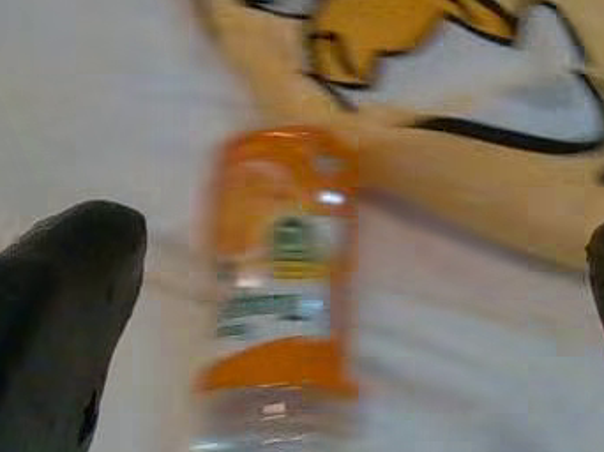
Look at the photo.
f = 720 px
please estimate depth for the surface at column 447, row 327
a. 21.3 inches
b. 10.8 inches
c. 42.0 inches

b

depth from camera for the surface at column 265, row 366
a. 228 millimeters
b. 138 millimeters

a

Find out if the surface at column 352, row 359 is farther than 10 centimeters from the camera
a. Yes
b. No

a

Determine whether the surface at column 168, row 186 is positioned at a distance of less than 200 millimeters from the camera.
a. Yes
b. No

b

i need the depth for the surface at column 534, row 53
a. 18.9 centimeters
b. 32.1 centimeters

b

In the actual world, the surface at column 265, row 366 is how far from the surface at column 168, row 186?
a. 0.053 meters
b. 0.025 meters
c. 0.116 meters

c

